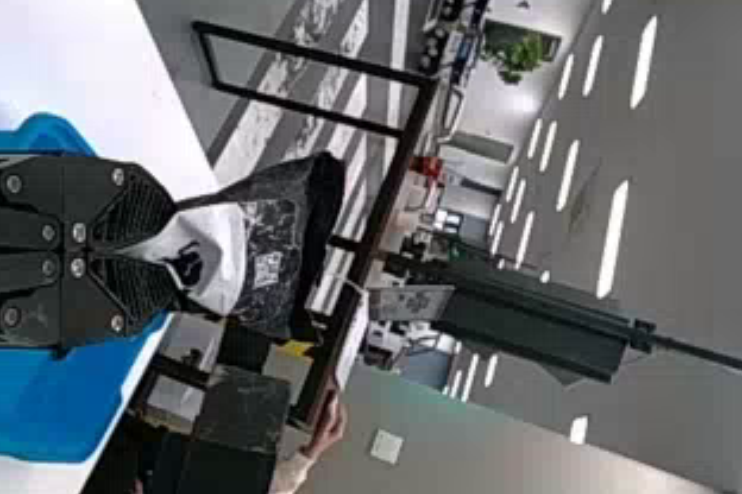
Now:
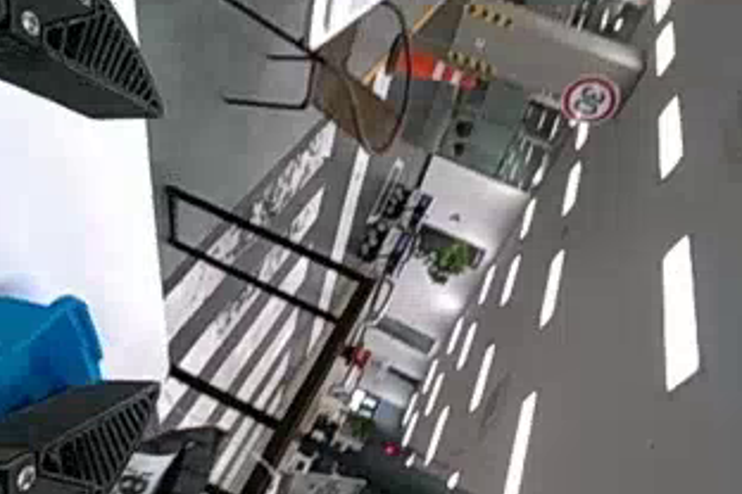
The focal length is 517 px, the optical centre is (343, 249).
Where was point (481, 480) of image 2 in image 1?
[574, 273]
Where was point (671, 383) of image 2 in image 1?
out of view
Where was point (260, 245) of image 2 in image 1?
[312, 73]
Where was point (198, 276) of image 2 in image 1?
[254, 118]
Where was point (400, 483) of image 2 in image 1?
[492, 285]
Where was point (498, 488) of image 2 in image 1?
[592, 278]
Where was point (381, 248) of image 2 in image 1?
[443, 56]
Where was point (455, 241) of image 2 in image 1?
[525, 32]
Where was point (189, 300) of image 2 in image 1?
[250, 145]
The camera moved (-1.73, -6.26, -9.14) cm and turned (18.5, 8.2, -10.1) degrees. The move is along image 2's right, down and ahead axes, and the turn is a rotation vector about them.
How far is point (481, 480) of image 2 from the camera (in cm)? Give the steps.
Same point in image 1: (574, 273)
Lens distortion: small
Without the rotation = (574, 273) rotated by (-18.5, -8.2, 10.1) degrees = (482, 479)
Shift in x = 482 - 481 = 1 px, too small to triangulate
Depth by eye ≈ 597.6 cm
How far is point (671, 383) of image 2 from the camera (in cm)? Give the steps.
Same point in image 1: out of view, so can't triangulate
Depth by eye ≈ 311.2 cm
